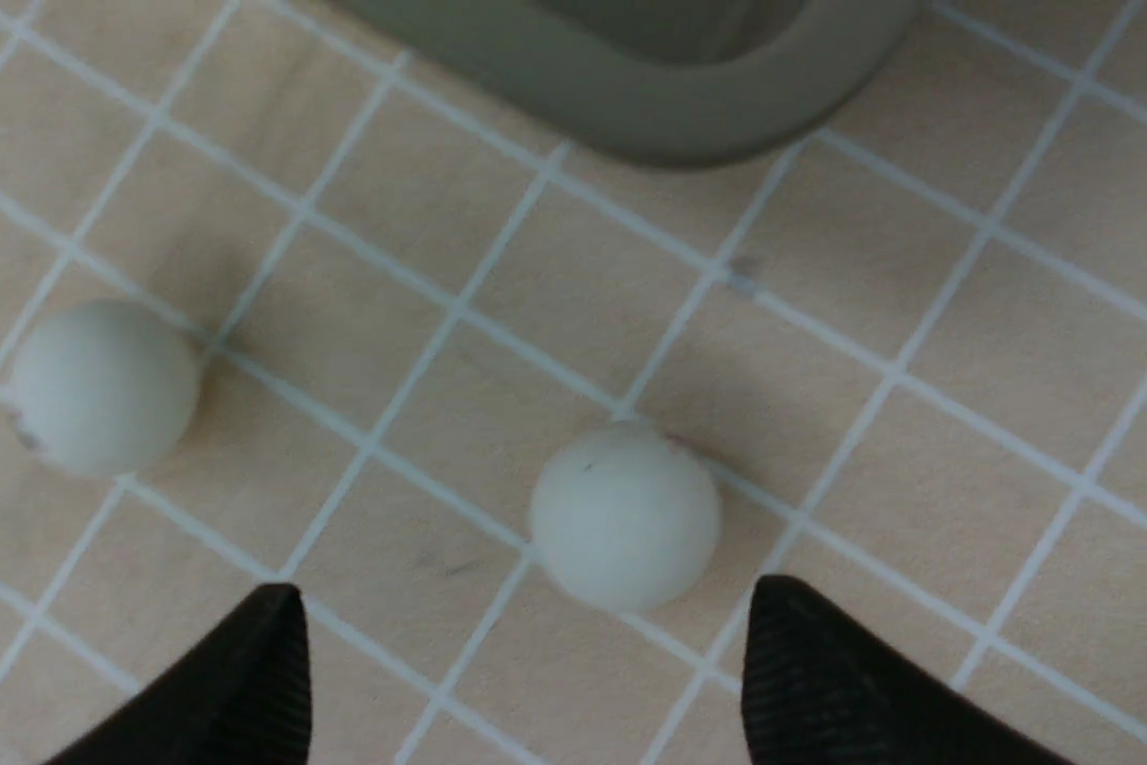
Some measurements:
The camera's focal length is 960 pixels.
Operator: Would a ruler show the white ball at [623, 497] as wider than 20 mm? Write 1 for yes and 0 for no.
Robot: 1
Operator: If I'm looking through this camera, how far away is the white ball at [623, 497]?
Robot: 189 mm
